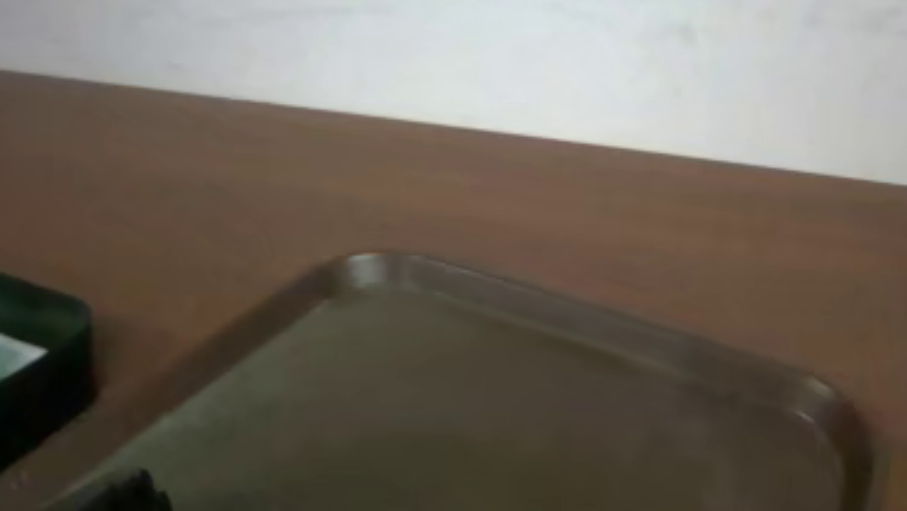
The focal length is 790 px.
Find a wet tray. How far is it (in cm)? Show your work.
Location: (485, 473)
Endpoints: (113, 459), (876, 459)
Apparent span = 876 - 113 = 763 px
Physical span ≈ 31.9 cm
Depth = focal length * physical span / apparent span = 790 * 31.9 / 763 = 33.0 cm
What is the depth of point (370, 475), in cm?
32.6
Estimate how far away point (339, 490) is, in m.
0.319
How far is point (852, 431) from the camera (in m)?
0.344
